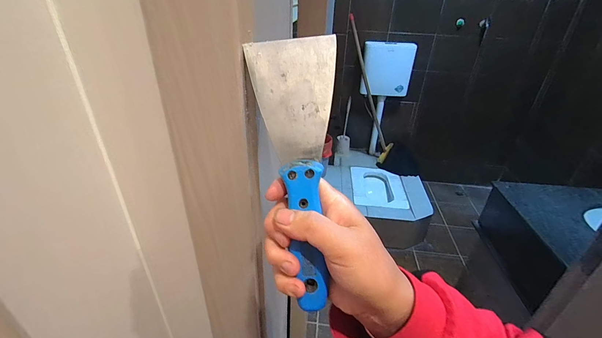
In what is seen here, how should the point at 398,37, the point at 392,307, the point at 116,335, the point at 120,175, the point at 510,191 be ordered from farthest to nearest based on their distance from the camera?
the point at 398,37 > the point at 510,191 > the point at 116,335 > the point at 120,175 > the point at 392,307

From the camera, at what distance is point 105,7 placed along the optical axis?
0.23m

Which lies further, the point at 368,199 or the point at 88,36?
the point at 368,199

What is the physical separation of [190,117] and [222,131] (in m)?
0.03

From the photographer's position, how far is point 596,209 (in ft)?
3.73

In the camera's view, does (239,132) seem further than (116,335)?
No

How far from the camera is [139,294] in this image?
370mm

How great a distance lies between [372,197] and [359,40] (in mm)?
1131

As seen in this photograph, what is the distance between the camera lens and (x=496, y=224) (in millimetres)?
1194

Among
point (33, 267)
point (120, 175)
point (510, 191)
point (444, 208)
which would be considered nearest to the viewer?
point (33, 267)

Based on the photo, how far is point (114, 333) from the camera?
332 millimetres

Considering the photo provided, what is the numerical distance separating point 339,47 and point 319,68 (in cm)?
195.9

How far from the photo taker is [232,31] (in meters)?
0.21

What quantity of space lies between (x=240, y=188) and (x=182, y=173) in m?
0.06

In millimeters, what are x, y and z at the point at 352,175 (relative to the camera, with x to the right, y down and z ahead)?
(413, 48, 2334)

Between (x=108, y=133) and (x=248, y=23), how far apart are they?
175 millimetres

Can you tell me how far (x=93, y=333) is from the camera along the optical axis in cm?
30.3

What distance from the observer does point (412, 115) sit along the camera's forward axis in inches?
97.69

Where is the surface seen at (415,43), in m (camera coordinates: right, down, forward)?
(0.826, -0.903, 2.107)

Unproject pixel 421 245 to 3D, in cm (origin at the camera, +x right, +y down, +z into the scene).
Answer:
(83.2, 52.9, 202.0)

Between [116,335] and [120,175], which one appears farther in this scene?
[116,335]

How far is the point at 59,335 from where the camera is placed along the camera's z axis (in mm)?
264

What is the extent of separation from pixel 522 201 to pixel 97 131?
1325mm
